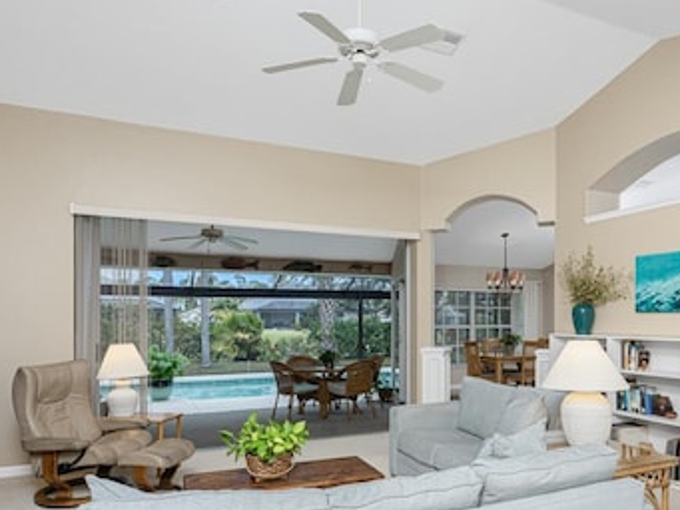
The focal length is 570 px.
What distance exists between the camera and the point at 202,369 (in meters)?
9.96

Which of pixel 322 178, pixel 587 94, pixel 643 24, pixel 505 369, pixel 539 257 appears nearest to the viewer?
pixel 643 24

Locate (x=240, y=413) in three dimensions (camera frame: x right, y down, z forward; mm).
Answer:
(-1419, 2321, 8177)

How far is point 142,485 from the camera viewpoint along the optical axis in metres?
4.10

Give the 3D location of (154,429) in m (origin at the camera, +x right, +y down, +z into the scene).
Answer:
(-1.95, 1.88, 6.06)

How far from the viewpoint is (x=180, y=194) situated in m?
5.93

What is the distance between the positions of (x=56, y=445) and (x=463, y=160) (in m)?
5.00

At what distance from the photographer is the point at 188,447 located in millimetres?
4383

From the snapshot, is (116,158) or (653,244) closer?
(653,244)

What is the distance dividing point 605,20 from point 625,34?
351 millimetres

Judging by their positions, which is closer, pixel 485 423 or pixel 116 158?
pixel 485 423

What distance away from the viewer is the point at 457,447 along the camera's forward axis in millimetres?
3695

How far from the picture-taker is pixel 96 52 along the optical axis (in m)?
4.88

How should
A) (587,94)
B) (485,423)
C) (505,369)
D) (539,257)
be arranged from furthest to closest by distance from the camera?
(539,257) → (505,369) → (587,94) → (485,423)

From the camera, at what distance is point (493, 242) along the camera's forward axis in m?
10.2

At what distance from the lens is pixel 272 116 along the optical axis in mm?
5858

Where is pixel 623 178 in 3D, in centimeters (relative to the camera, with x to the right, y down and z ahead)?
(275, -73, 541)

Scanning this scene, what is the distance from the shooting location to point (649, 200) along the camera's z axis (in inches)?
322

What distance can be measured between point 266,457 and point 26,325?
3.22 m

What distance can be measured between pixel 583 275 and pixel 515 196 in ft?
4.19

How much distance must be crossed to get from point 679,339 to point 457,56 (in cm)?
296

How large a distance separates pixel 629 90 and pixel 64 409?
5.58 metres

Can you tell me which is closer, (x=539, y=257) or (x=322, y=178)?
(x=322, y=178)
